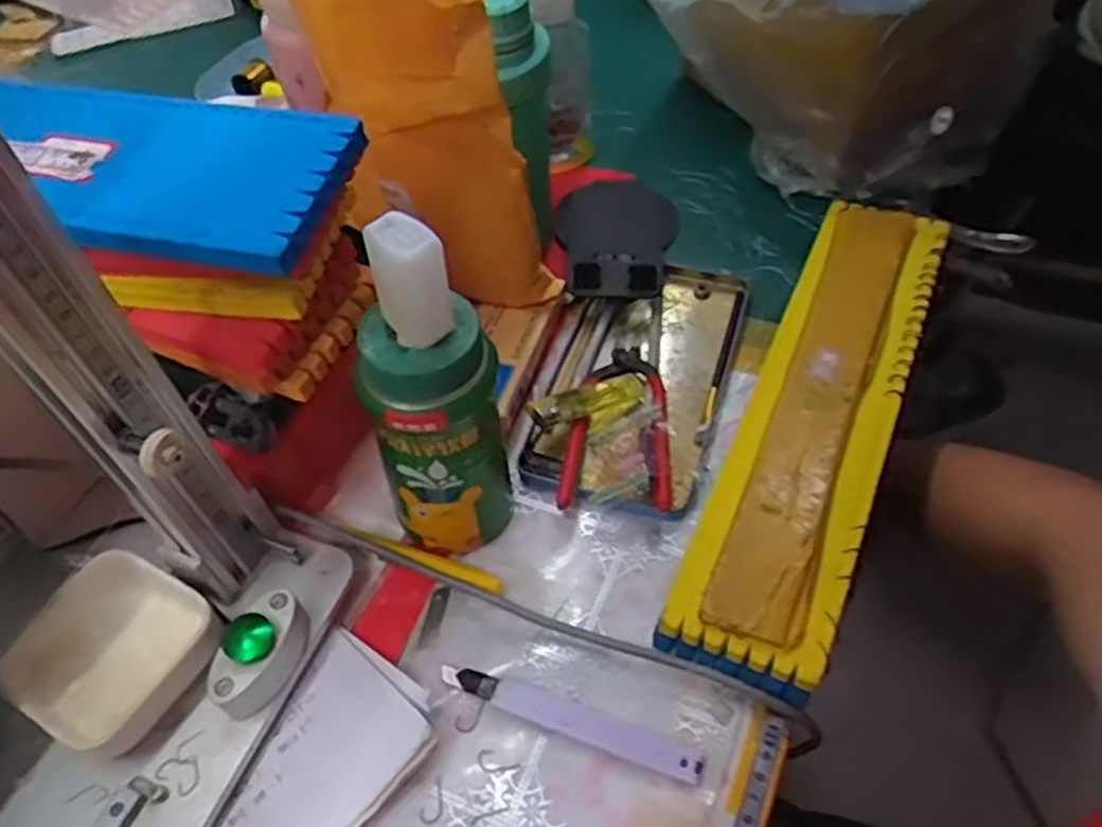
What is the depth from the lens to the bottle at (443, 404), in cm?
39.2
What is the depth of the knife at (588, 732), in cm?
39.4
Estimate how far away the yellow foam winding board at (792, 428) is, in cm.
47.0
